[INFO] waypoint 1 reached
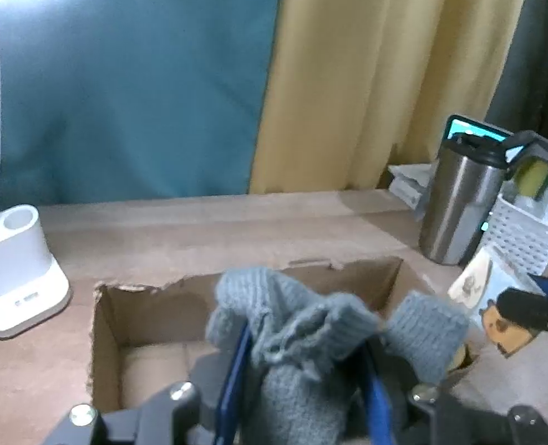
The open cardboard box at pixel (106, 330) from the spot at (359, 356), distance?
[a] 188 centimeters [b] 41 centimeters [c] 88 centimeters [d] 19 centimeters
[d]

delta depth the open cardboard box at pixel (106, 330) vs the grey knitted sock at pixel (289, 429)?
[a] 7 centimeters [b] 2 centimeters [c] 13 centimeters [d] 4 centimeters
[c]

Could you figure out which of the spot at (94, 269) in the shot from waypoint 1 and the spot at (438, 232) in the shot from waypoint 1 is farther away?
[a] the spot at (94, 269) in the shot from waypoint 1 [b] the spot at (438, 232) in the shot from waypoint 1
[b]

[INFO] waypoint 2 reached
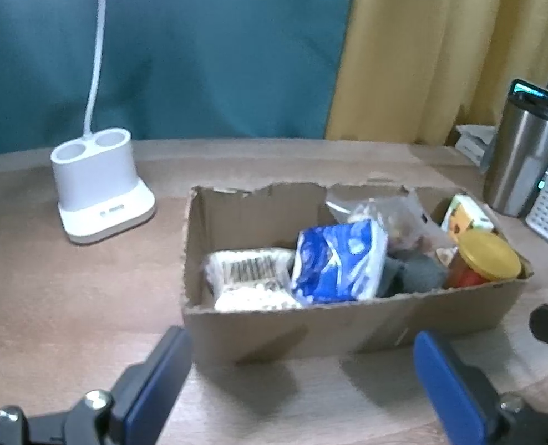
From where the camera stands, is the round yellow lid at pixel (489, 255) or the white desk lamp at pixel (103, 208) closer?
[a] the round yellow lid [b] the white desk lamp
[a]

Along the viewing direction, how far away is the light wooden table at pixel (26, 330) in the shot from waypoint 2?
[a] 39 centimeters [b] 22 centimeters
[b]

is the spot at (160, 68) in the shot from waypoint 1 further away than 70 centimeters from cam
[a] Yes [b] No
[b]

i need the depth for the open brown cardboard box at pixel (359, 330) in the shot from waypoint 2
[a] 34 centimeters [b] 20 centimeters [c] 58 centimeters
[b]

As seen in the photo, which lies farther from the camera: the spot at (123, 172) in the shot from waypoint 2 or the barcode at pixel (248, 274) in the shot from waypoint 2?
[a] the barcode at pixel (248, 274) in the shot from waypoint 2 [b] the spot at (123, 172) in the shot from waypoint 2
[b]

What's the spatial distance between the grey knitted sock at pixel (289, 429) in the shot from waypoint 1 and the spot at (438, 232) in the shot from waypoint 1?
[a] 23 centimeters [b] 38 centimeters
[b]

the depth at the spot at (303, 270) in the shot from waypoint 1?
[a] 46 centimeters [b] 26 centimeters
[b]

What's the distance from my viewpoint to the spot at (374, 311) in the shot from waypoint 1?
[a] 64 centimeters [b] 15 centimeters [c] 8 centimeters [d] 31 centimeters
[d]

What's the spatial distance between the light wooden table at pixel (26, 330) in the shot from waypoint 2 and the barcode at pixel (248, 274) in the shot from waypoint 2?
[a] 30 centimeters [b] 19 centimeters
[b]

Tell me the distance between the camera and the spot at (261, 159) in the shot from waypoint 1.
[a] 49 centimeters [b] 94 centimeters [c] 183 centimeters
[a]

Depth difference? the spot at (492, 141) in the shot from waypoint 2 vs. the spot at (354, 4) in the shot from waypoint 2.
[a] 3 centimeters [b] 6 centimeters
[b]

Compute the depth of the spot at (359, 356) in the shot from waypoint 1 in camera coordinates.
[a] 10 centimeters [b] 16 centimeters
[a]

